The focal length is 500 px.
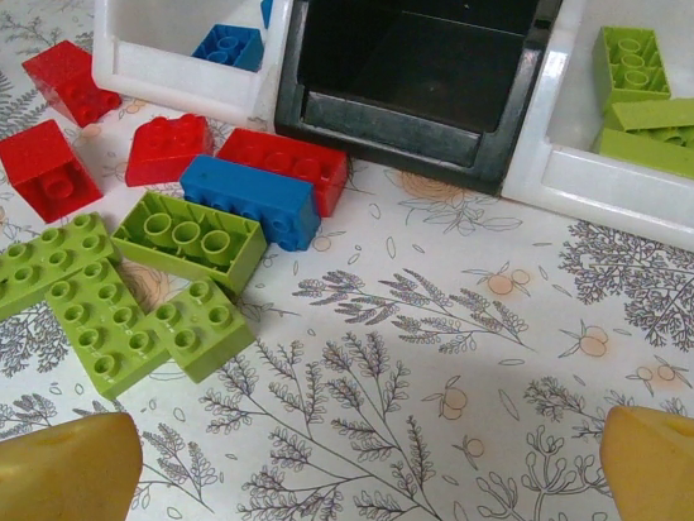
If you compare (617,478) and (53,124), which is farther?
(53,124)

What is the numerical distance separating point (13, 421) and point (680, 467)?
0.238 m

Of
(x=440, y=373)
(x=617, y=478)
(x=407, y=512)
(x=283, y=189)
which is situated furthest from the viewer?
(x=283, y=189)

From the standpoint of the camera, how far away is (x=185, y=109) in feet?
0.918

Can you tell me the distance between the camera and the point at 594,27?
0.998 ft

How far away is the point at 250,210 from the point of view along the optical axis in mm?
231

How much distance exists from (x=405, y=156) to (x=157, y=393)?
15.6 centimetres

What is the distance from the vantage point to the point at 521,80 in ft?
0.690

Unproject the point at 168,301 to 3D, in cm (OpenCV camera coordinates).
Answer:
(-7.7, 1.8, 21.7)

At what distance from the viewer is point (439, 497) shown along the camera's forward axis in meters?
0.185

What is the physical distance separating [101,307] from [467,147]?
0.183m

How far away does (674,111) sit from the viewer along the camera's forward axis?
0.240m

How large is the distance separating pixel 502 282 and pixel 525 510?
0.319 feet

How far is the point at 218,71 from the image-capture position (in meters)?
0.263

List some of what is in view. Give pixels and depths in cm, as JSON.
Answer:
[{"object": "long red brick", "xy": [282, 159], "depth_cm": 25.4}, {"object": "long blue brick", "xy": [250, 200], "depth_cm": 22.9}, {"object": "black tray", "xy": [393, 122], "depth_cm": 23.8}]

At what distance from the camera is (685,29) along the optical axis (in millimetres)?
287

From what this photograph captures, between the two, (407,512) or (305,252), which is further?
(305,252)

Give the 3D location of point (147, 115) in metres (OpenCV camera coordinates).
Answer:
(-0.126, -0.092, 0.314)
